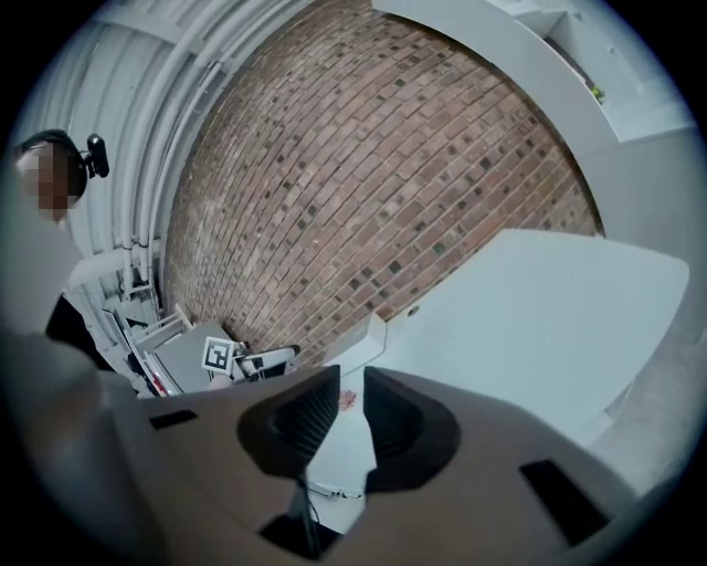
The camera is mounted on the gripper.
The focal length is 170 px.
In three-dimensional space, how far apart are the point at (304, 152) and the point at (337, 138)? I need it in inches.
~6.0 in

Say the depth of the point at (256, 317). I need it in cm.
~95.1 cm

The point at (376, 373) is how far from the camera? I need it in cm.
~9.5 cm

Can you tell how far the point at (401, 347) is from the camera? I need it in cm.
~48.9 cm

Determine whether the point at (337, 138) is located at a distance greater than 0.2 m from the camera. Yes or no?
yes

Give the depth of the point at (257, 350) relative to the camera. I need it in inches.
~42.0 in

